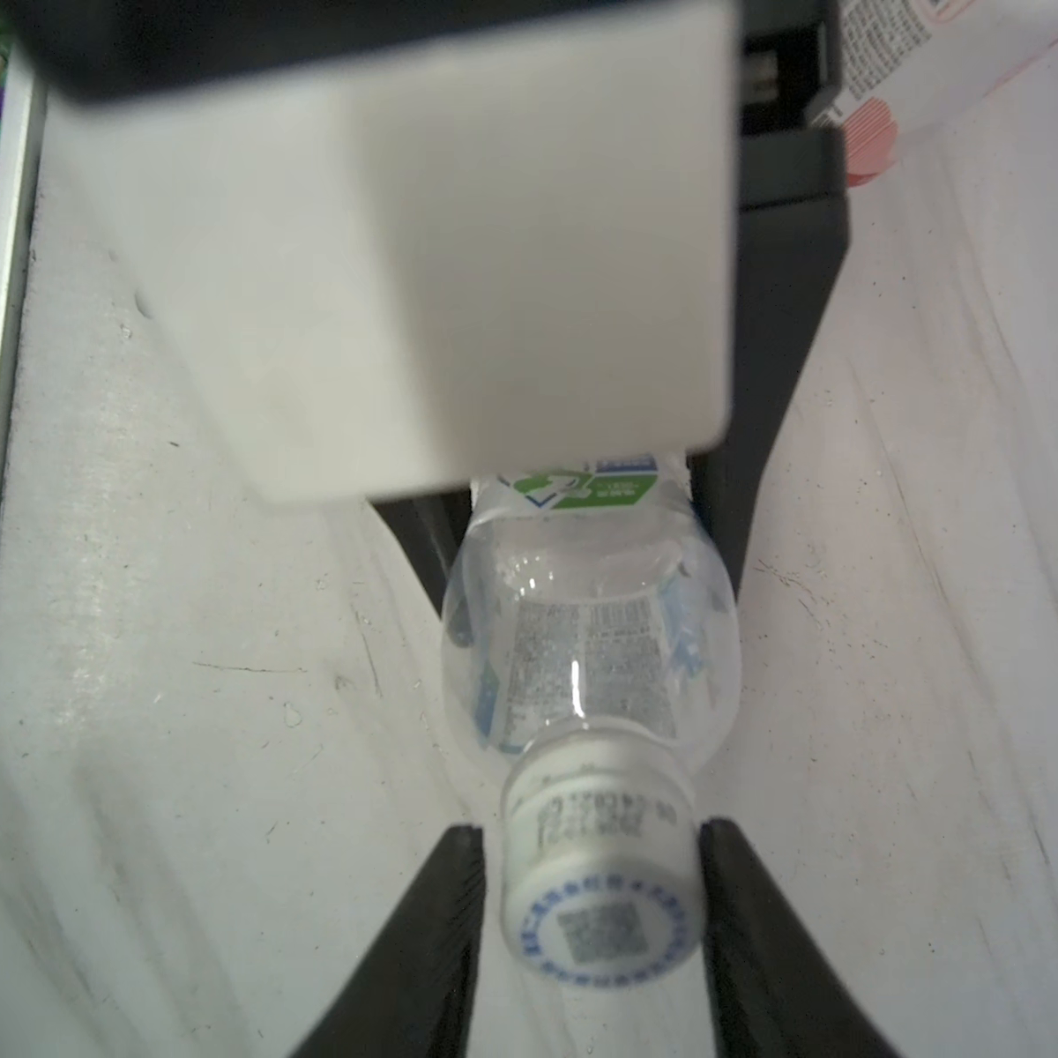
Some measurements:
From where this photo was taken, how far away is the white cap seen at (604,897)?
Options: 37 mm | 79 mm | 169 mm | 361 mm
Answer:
79 mm
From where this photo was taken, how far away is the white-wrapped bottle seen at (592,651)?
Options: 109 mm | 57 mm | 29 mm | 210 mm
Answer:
109 mm
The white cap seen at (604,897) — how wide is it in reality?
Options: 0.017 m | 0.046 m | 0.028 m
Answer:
0.028 m
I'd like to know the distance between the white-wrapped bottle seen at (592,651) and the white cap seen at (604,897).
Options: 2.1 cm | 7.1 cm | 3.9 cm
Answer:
3.9 cm
